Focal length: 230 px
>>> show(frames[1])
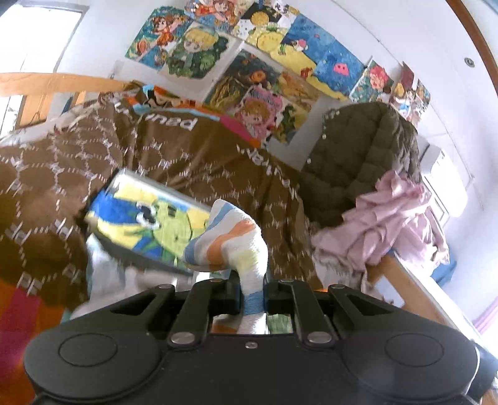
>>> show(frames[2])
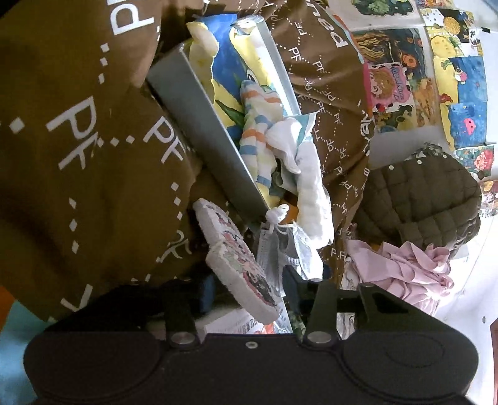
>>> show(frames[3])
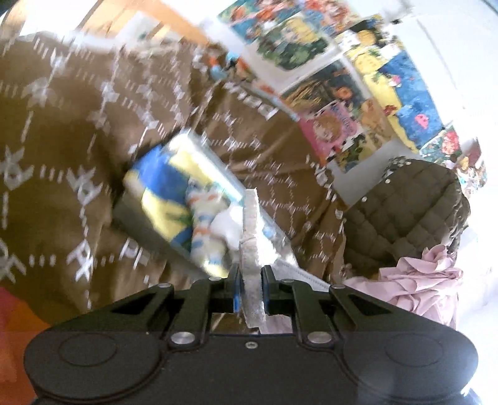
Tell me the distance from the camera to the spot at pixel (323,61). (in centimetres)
93.6 centimeters

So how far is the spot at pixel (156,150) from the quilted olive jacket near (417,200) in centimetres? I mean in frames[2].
95.8 centimeters

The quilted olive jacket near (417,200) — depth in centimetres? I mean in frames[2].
76.0 centimeters

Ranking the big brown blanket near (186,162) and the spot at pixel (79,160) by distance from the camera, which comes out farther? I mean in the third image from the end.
the big brown blanket near (186,162)

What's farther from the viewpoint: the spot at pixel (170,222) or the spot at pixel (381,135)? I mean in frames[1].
the spot at pixel (381,135)

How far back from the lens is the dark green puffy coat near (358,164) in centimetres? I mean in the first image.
91.2 centimeters

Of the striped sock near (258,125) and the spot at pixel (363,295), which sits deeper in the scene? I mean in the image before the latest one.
the striped sock near (258,125)

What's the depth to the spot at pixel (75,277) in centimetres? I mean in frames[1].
24.0 centimeters

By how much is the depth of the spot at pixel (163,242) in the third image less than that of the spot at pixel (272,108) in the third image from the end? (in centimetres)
95.3 centimeters

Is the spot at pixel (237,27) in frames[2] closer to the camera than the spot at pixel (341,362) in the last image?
no

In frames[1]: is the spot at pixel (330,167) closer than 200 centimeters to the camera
yes

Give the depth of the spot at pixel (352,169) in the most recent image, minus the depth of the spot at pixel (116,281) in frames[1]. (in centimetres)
93.3 centimeters

